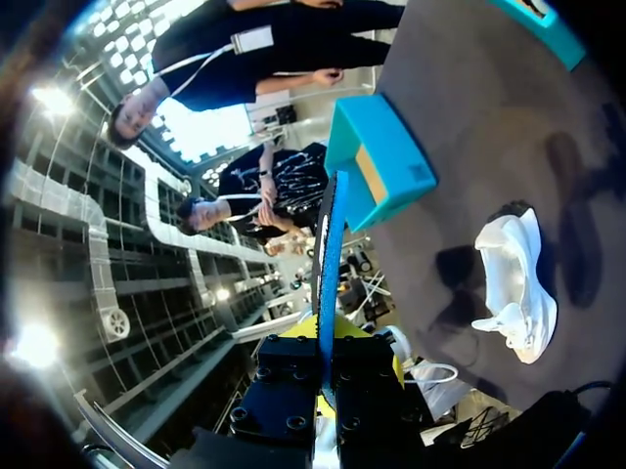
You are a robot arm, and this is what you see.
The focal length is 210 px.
How far does the surface at (231,262) lie from the point of view of this shot in m? Number only.
6.883
If you measured from the camera, would the surface at (469,286) or the insole at pixel (332,245) be closer?
insole at pixel (332,245)
Between the surface at (469,286) and the surface at (451,167), how far is it in m? Number only.
0.286
Depth check: is the surface at (285,274) in front of the surface at (451,167) from the camera's point of view?
no
What's the depth of the surface at (282,287) in this frame in m? Number only.
7.279
Can you tell how far the surface at (421,347) is from the camera in m? Number only.
0.773
the depth at the surface at (417,322) in m? Number only.
0.763
